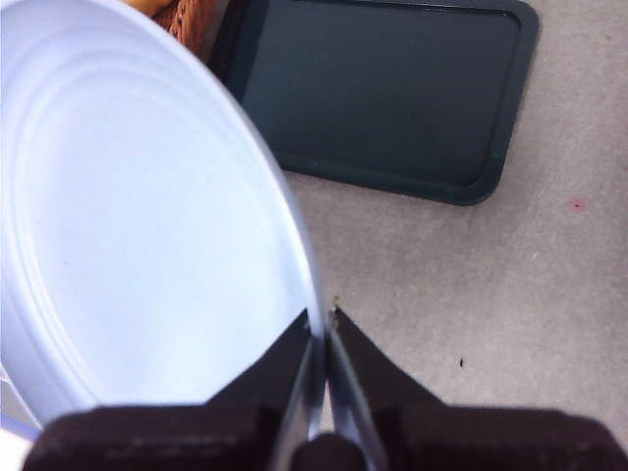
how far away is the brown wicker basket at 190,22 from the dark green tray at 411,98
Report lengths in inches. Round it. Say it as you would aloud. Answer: Seven inches
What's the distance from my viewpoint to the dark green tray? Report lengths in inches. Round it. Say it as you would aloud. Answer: Fourteen inches
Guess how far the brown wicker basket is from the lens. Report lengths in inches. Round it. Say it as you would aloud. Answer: Fourteen inches
